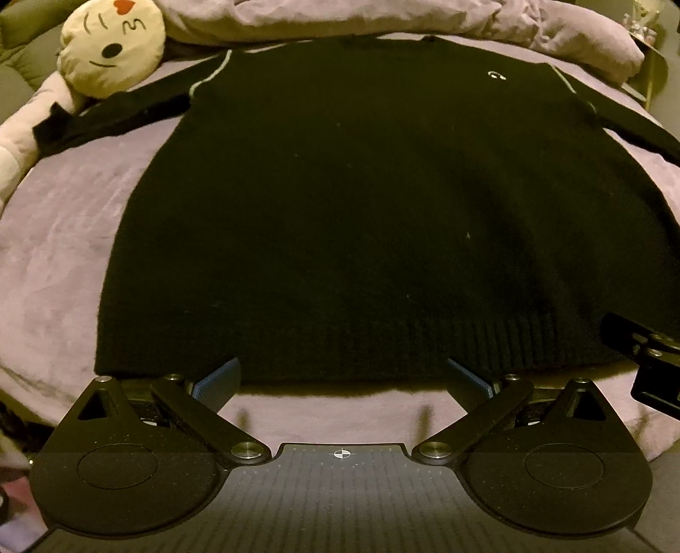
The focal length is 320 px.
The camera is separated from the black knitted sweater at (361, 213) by 0.218 m.
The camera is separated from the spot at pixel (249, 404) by 0.174 m.
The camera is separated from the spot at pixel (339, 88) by 0.333 m.
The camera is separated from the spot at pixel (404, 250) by 0.202 m.
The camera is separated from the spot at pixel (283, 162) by 0.253 m.
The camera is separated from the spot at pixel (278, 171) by 0.248 m.
